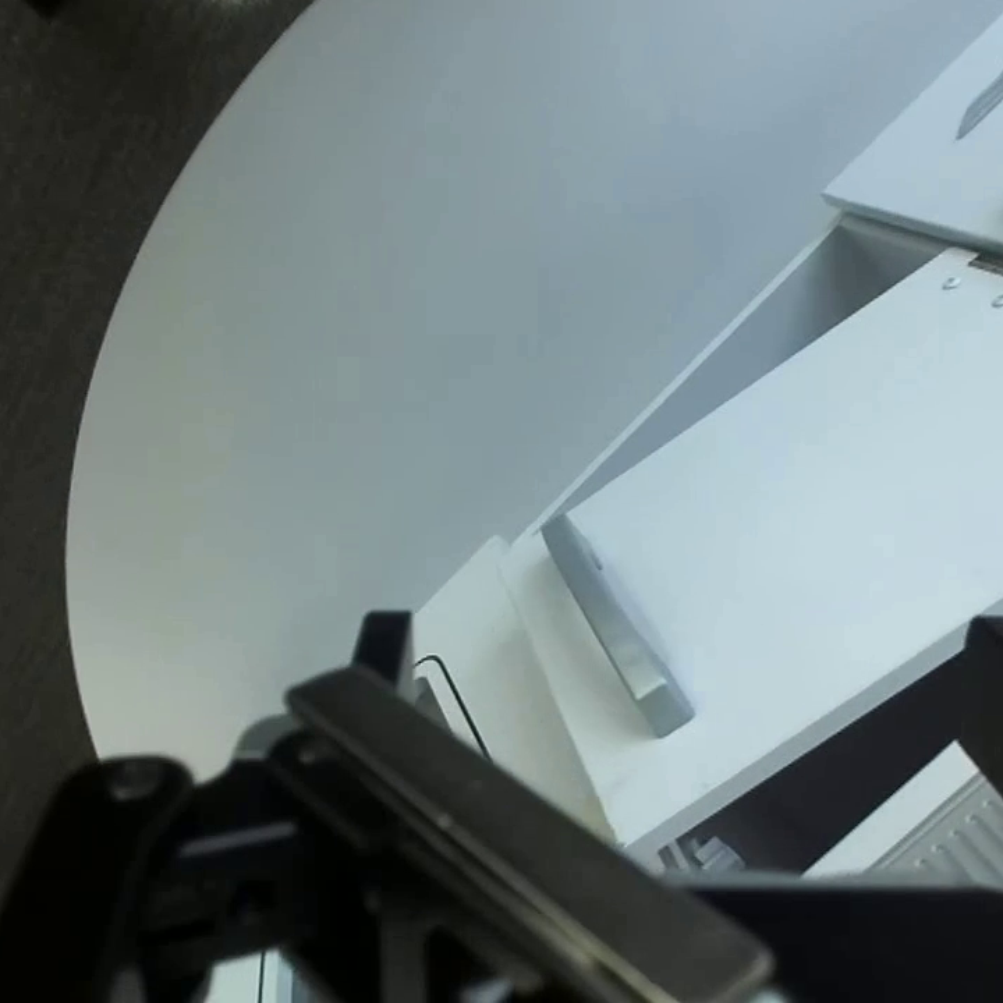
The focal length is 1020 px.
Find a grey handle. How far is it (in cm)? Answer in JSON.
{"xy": [626, 633], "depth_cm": 32.2}
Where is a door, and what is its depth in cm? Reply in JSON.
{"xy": [854, 517], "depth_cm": 34.0}
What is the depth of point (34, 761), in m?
1.471
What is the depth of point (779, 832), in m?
0.343
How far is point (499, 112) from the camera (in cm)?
52.8
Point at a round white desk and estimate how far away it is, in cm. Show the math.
Location: (272, 420)
Opposite edges: (249, 77), (617, 439)
Size in the image = sqrt((617 - 249)^2 + (439 - 77)^2) = 516 px
Physical size ≈ 27.7 cm
Distance = focal length * physical size / size in the image = 1020 * 27.7 / 516 = 54.8 cm
